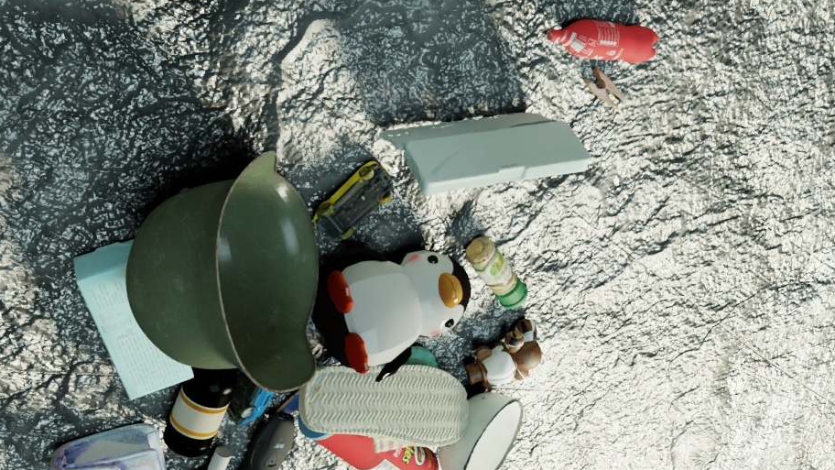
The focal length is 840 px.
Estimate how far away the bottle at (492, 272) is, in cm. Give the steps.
Opposite edges: (471, 240), (520, 305)
Real size ≈ 10.5 cm
Apparent size = √((520 − 471)² + (305 − 240)²) = 81 px
Depth = focal length × real size ÷ apparent size = 840 × 10.5 ÷ 81 = 108.9 cm
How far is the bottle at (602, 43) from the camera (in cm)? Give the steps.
Opposite edges: (546, 34), (654, 47)
Real size ≈ 12.3 cm
Apparent size = √((654 − 546)² + (47 − 34)²) = 109 px
Depth = focal length × real size ÷ apparent size = 840 × 12.3 ÷ 109 = 94.8 cm
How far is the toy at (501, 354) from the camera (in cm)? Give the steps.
Opposite edges: (469, 383), (536, 338)
Real size ≈ 11.2 cm
Apparent size = √((536 − 469)² + (383 − 338)²) = 81 px
Depth = focal length × real size ÷ apparent size = 840 × 11.2 ÷ 81 = 116.1 cm
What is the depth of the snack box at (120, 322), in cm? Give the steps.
Opposite edges: (98, 248), (163, 389)
Real size ≈ 16.8 cm
Apparent size = √((163 − 98)² + (389 − 248)²) = 155 px
Depth = focal length × real size ÷ apparent size = 840 × 16.8 ÷ 155 = 91.0 cm
